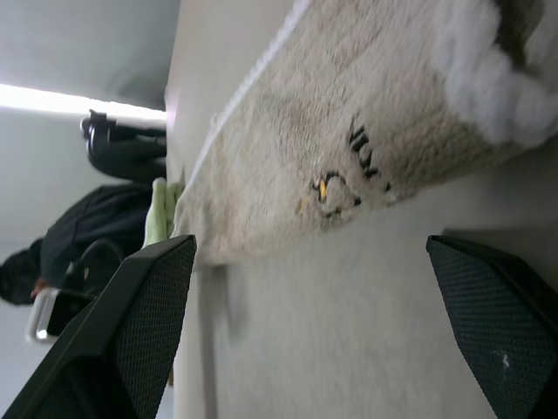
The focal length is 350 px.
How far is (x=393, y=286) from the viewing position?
117mm

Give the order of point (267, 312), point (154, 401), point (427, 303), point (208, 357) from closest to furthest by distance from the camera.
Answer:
point (154, 401) < point (427, 303) < point (267, 312) < point (208, 357)

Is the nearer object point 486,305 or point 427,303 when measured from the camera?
point 486,305

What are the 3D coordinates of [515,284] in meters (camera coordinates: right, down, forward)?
(0.048, 0.015, 0.068)

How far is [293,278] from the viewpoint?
0.592 ft

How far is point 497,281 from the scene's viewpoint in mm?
70

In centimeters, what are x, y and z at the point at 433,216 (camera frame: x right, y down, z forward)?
(4.5, 0.2, 9.8)

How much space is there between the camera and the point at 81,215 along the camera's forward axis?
3.329 feet

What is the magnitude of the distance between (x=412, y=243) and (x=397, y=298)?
21 mm

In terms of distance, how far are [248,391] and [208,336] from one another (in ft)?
0.394

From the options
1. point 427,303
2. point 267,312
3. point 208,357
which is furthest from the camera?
point 208,357

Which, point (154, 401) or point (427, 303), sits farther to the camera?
point (427, 303)

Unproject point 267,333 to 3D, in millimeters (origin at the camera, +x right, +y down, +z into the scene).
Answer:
(-5, 76, 213)

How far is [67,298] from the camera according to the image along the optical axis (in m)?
0.302

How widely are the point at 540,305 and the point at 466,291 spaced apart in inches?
0.69

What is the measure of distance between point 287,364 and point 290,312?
3.0cm

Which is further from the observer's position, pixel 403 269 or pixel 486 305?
pixel 403 269

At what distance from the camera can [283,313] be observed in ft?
0.630

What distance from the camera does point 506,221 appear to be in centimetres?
8.5

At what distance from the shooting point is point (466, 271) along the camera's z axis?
3.11 inches

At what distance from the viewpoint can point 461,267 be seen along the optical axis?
81mm

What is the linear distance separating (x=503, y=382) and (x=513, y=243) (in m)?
0.034

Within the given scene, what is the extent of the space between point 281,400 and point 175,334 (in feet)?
0.447
